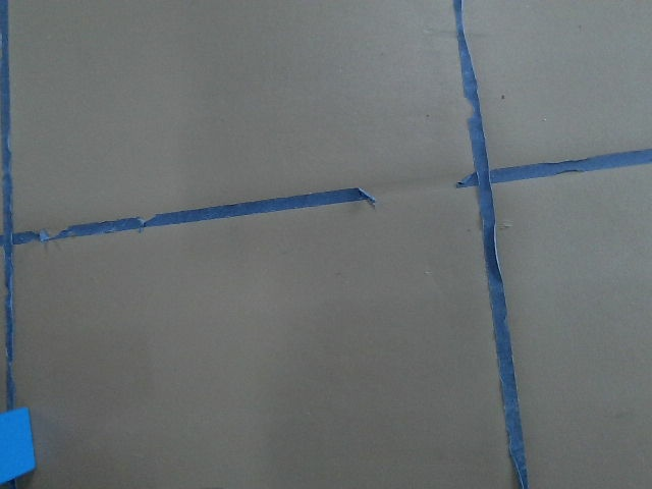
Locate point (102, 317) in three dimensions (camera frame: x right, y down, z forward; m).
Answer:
(-0.183, 0.060, 0.383)

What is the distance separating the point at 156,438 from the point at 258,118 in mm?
263

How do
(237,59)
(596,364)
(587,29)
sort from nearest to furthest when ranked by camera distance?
1. (596,364)
2. (587,29)
3. (237,59)

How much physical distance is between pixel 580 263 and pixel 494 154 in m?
0.096

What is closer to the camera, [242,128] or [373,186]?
[373,186]

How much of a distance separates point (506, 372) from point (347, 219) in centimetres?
15.5

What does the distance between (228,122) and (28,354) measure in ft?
0.836

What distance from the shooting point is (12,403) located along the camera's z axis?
15.33 inches

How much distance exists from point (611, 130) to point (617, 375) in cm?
16.7

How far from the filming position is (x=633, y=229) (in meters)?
0.319

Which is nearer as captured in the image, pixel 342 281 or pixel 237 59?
pixel 342 281

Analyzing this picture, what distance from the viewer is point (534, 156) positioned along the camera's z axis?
335 millimetres

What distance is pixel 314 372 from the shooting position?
0.348 m

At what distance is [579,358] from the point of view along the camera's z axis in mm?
318

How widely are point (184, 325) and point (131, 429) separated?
91 mm

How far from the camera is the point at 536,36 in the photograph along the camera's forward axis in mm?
343

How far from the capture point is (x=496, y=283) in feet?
1.088

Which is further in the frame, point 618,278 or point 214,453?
point 214,453

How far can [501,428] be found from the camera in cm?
32.2

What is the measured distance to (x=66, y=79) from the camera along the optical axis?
0.411 meters

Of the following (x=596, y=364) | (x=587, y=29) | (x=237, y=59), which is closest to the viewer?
(x=596, y=364)

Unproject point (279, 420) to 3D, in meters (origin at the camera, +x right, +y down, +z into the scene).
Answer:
(-0.035, 0.132, 0.349)

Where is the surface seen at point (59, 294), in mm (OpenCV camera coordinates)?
(-223, 43, 391)
